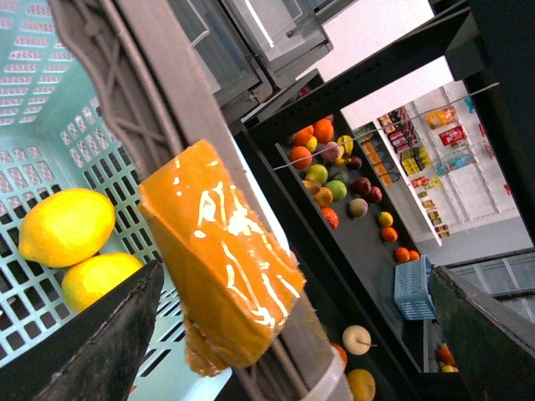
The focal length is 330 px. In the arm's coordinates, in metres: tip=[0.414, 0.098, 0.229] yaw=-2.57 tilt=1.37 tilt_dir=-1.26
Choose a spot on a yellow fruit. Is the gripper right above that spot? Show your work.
Yellow fruit: pixel (69, 225)
Spot straight below the gripper: (295, 273)
Error right in the image: about 0.002 m
Error up in the image: about 0.126 m
Image right, in the arm's axes = (cos(yaw), sin(yaw)) = (cos(-2.57), sin(-2.57)) = (-0.841, -0.541)
Image up, in the arm's axes = (-sin(yaw), cos(yaw)) = (0.541, -0.841)
Move = error right * image right + error up * image up = 0.002 * (-0.841, -0.541) + 0.126 * (0.541, -0.841) = (0.066, -0.107) m
Target = tip + move = (0.414, 0.098) + (0.066, -0.107) = (0.480, -0.009) m
Length of the move = sqrt(0.066^2 + (-0.107)^2) = 0.126 m
Lined up (within 0.02 m)? 0.126 >= 0.02, so no
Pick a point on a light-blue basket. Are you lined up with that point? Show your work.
Light-blue basket: pixel (58, 146)
Spot straight below the gripper: (295, 273)
Error right in the image: about -0.032 m
Error up in the image: about 0.233 m
Image right, in the arm's axes = (cos(yaw), sin(yaw)) = (cos(-2.57), sin(-2.57)) = (-0.841, -0.541)
Image up, in the arm's axes = (-sin(yaw), cos(yaw)) = (0.541, -0.841)
Move = error right * image right + error up * image up = -0.032 * (-0.841, -0.541) + 0.233 * (0.541, -0.841) = (0.153, -0.179) m
Target = tip + move = (0.414, 0.098) + (0.153, -0.179) = (0.567, -0.081) m
Length of the move = sqrt(0.153^2 + (-0.179)^2) = 0.235 m
Lined up (within 0.02 m)? 0.235 >= 0.02, so no
